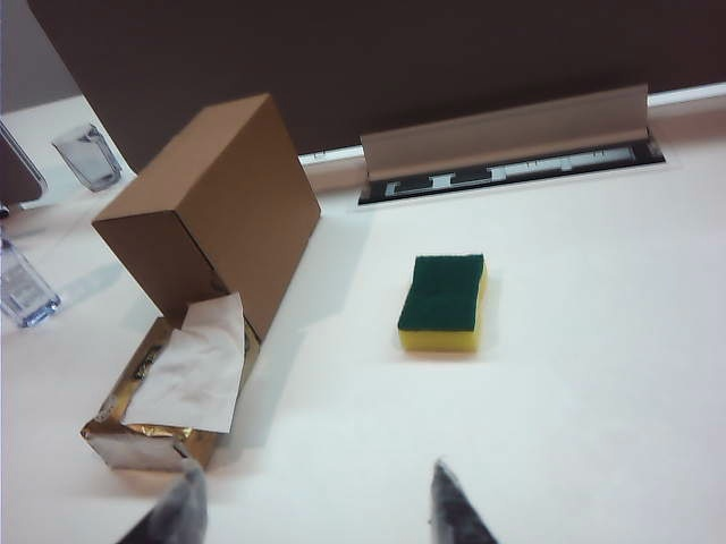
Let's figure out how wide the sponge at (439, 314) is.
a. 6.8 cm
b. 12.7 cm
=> a
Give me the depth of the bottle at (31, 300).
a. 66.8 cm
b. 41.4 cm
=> a
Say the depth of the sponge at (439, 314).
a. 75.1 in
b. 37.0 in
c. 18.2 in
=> c
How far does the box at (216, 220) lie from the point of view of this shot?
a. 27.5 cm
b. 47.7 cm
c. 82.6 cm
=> b
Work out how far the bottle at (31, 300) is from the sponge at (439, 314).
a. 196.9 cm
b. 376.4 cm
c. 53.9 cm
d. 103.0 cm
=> c
